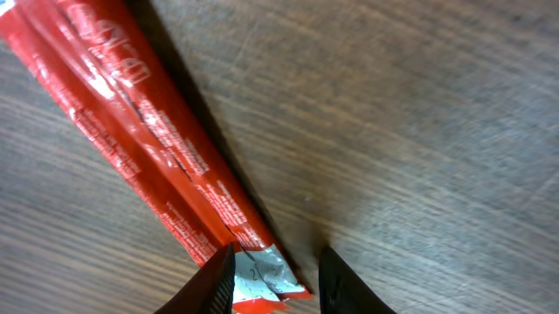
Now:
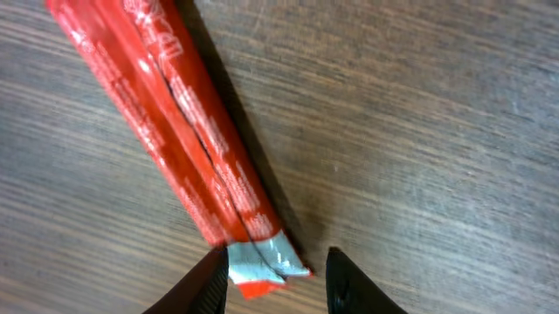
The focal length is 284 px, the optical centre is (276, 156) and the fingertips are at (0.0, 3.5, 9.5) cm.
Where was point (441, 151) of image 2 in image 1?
[408, 190]
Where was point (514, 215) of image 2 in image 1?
[469, 254]
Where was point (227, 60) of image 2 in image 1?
[206, 84]
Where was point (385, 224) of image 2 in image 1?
[351, 255]
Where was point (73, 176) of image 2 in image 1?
[29, 185]
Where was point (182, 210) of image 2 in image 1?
[149, 229]
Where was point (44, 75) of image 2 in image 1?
[7, 77]
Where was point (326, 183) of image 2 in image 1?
[297, 212]
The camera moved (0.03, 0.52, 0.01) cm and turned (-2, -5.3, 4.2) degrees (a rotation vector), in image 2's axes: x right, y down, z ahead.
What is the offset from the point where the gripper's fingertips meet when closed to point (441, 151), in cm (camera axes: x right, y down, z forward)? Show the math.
In image 1: (408, 190)
Lens distortion: small
Corrected for the turn = (408, 190) rotated by (2, 5.3, -4.2) degrees = (443, 170)
Shift in y = 170 - 151 = 19 px
Pixels from centre = 170 - 156 = 14 px
Depth = (focal length * move down - pixels from centre * move ahead) / shift = (284 * 0.52 - 14 * 0.01) / 19 = (147.68 - 0.14) / 19 = 147.54 / 19 = 7.8 cm
Right of the camera = (x - centre x) * depth / focal length = (441 - 276) * 7.8 / 284 = 4.5 cm
Down from the camera = (y - centre y) * depth / focal length = (151 - 156) * 7.8 / 284 = -0.1 cm
From the fingertips = (right, down, depth) - fingertips = (4.5, -0.1, 7.8) - (0.0, 3.5, 9.5) = (4.5, -3.6, -1.7) cm
Would the fingertips close on that exact spot? no
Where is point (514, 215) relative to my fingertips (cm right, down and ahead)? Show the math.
In image 1: (469, 254)
Lens distortion: small
Corrected for the turn = (469, 254) rotated by (2, 5.3, -4.2) degrees = (515, 233)
Shift in y = 233 - 215 = 18 px
Pixels from centre = 233 - 156 = 77 px
Depth = (focal length * move down - pixels from centre * move ahead) / shift = (284 * 0.52 - 77 * 0.01) / 18 = (147.68 - 0.77) / 18 = 146.91 / 18 = 8.2 cm
Right of the camera = (x - centre x) * depth / focal length = (514 - 276) * 8.2 / 284 = 6.9 cm
Down from the camera = (y - centre y) * depth / focal length = (215 - 156) * 8.2 / 284 = 1.7 cm
From the fingertips = (right, down, depth) - fingertips = (6.9, 1.7, 8.2) - (0.0, 3.5, 9.5) = (6.9, -1.8, -1.3) cm
Would the fingertips close on that exact spot? no
